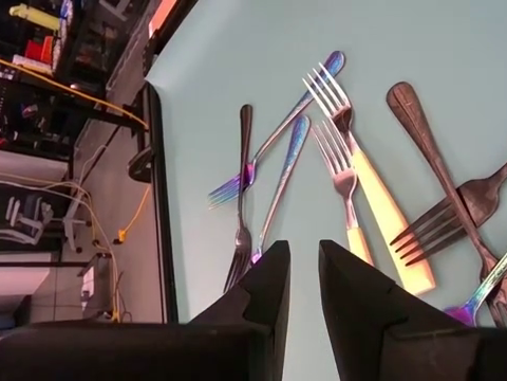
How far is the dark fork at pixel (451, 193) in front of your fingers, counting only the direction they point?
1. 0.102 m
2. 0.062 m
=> 1
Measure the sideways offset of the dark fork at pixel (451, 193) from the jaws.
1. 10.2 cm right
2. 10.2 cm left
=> 1
